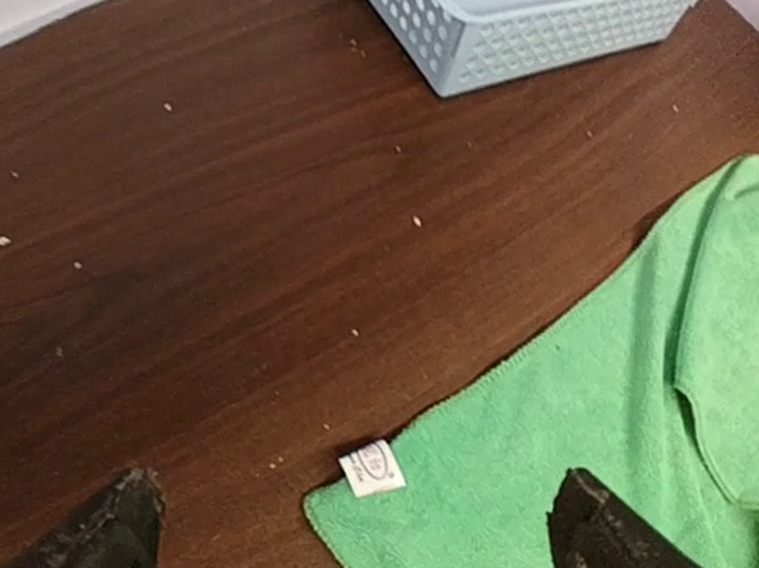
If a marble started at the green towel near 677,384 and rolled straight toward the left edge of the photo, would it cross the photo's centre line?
yes
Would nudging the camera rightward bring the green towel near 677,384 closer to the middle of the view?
yes
